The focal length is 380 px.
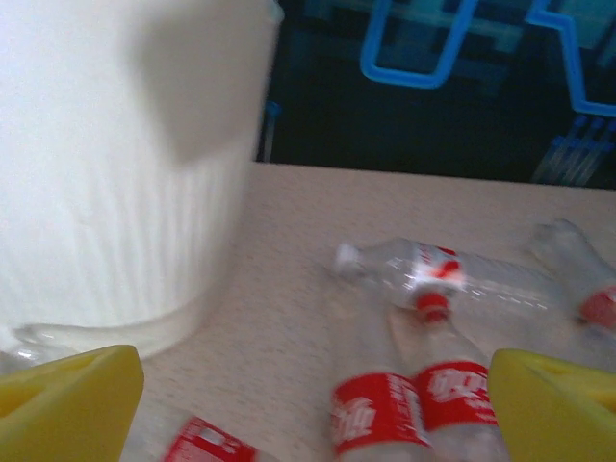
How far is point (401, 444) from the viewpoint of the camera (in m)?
0.225

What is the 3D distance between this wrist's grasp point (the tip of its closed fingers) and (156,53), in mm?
135

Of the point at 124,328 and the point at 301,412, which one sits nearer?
the point at 124,328

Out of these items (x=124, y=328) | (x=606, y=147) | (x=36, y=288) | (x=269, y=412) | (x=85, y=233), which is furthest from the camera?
(x=606, y=147)

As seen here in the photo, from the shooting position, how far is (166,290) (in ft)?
0.838

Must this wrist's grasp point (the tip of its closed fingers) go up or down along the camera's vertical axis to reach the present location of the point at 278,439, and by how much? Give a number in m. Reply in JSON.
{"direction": "down", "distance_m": 0.117}

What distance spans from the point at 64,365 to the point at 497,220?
594 millimetres

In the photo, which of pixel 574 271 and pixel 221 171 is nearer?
pixel 221 171

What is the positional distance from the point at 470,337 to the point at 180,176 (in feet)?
1.062

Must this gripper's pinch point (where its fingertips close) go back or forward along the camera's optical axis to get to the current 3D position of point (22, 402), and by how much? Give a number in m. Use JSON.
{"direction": "back", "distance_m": 0.022}

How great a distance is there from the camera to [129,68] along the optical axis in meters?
0.149

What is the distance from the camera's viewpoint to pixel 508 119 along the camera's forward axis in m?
0.599

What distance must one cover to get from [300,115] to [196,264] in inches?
13.37

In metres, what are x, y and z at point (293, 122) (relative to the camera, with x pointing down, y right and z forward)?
(-0.155, -0.021, 0.541)

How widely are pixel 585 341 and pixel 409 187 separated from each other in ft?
0.996

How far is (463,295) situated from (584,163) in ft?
1.720

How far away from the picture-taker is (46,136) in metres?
0.159

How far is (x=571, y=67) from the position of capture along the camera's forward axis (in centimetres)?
55.9

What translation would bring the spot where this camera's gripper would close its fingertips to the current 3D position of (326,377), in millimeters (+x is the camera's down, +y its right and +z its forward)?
(90, 15, 222)

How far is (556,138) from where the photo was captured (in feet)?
2.091

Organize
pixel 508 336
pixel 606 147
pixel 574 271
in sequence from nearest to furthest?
pixel 508 336, pixel 574 271, pixel 606 147

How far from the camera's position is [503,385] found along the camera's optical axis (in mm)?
86

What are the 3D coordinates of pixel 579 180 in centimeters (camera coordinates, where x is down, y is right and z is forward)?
(-9.6, 52.2, 71.1)

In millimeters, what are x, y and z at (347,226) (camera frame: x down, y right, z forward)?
(-5, 52, 485)

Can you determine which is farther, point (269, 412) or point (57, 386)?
point (269, 412)

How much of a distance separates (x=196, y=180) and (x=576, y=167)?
0.744 metres

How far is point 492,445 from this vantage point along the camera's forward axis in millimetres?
240
